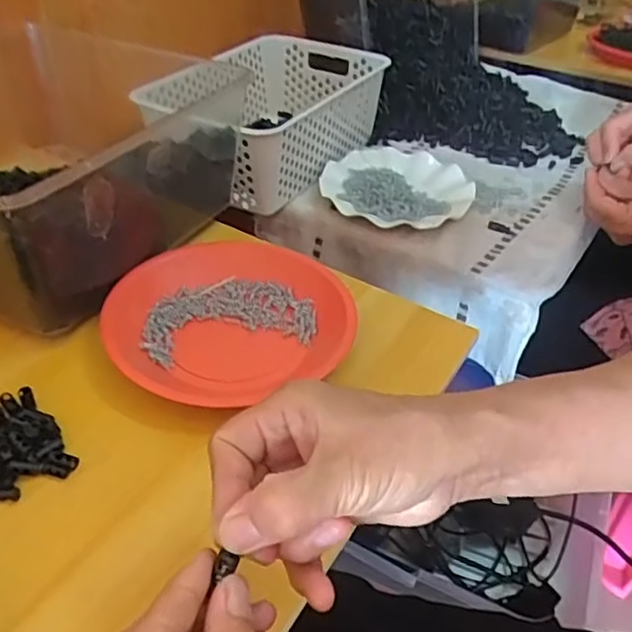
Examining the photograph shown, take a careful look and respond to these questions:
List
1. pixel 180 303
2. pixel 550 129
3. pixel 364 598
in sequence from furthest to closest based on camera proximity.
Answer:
pixel 550 129 > pixel 180 303 > pixel 364 598

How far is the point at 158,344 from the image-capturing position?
19.03 inches

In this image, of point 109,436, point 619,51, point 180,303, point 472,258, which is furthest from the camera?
point 619,51

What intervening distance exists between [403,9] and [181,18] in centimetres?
40.2

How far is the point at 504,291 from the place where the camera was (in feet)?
2.051

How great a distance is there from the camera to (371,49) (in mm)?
846

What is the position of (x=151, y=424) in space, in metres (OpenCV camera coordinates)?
(-0.115, 0.075, 0.425)

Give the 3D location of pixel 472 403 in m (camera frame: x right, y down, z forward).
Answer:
(0.073, 0.041, 0.286)

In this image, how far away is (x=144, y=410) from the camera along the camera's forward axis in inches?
17.12

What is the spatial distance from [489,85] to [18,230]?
2.705ft

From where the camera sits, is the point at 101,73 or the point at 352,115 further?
the point at 352,115

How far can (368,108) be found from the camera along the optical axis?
33.71 inches

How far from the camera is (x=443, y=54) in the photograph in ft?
3.234

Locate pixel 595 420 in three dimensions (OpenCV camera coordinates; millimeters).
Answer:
(138, 51, 300)

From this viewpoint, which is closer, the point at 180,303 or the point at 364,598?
the point at 364,598

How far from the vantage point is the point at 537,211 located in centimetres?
74.2

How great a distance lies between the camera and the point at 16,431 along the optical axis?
0.396 metres

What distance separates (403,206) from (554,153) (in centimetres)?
31.0

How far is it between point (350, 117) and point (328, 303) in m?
0.388

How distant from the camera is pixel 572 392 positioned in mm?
303

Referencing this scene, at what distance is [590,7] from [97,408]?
6.019 feet

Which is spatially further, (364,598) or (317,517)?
(364,598)

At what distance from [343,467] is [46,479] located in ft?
0.770
